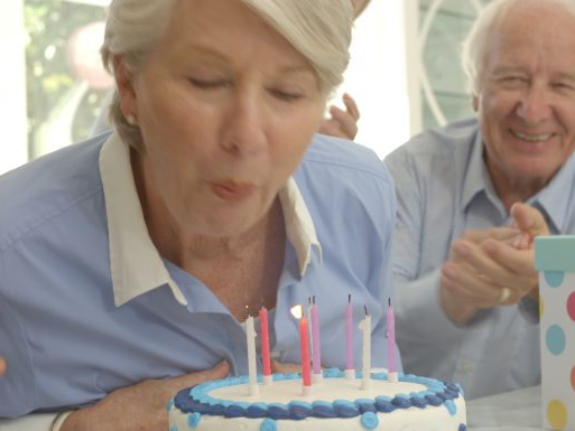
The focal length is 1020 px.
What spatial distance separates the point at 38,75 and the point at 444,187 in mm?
1745

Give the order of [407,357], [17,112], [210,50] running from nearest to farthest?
[210,50], [407,357], [17,112]

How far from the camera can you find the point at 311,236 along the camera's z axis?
138 centimetres

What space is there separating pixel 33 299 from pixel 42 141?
2349mm

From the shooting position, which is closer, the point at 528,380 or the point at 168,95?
the point at 168,95

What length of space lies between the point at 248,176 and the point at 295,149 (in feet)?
0.25

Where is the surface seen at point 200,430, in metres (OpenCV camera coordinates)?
(-0.08, 0.19, 0.89)

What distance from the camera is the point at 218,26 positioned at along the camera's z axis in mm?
1150

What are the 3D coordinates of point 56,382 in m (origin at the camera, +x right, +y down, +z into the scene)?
(-0.28, 0.20, 1.24)

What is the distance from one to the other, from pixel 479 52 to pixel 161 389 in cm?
131

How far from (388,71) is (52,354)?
3170 mm

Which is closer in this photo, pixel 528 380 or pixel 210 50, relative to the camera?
pixel 210 50

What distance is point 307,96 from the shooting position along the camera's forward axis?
1225 millimetres

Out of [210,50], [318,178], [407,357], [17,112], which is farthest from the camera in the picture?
[17,112]

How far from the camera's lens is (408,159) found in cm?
229

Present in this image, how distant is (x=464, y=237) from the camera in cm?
169

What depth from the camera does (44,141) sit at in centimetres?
349

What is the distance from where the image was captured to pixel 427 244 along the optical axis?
2176 millimetres

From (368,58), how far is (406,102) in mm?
257

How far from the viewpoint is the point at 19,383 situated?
4.04 feet

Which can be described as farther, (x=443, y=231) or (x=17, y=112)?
(x=17, y=112)

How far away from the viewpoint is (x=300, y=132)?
1221mm

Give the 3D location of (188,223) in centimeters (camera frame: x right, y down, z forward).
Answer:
(-12, 1, 125)
